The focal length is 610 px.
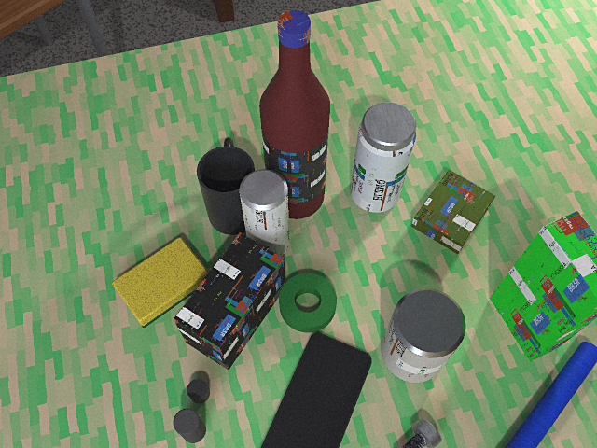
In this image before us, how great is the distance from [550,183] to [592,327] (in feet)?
0.664

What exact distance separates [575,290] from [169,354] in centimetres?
44.3

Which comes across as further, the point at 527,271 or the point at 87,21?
the point at 87,21

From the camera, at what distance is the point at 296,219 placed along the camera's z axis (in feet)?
2.612

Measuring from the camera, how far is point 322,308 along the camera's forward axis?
718 mm

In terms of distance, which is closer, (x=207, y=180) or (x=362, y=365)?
(x=362, y=365)

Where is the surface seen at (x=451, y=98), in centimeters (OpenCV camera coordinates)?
(22.5, -18.4, 89.2)

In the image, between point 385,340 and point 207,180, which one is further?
point 207,180

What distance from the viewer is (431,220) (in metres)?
0.764

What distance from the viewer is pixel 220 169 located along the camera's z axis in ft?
2.503

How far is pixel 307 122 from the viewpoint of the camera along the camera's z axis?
2.059 ft

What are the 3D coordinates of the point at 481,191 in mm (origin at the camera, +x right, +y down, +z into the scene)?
(236, -41, 784)

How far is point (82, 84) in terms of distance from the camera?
2.970 ft

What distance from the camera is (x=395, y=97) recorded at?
2.928 ft

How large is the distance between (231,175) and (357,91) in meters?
0.249

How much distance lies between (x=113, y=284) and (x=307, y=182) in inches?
10.31

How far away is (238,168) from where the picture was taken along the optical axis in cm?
76.3
